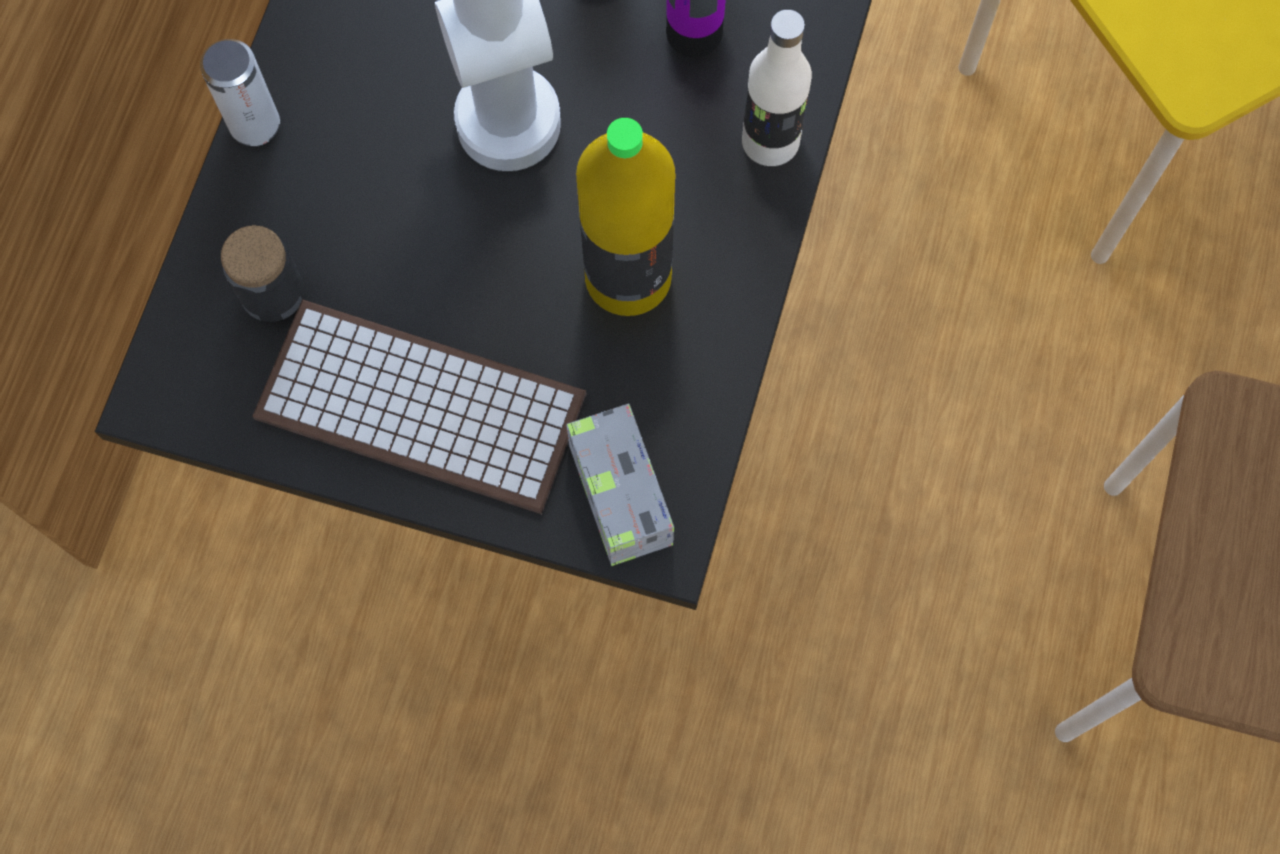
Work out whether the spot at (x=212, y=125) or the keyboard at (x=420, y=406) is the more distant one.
The spot at (x=212, y=125).

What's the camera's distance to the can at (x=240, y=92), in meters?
1.72 m.

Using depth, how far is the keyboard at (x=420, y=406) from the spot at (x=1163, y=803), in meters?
1.36 m.

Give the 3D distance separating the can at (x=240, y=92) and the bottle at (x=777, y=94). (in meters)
0.52 m.

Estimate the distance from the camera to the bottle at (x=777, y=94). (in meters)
1.69 m.

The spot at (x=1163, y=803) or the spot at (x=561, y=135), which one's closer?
The spot at (x=561, y=135).

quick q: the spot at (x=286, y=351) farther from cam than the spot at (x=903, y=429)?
No.

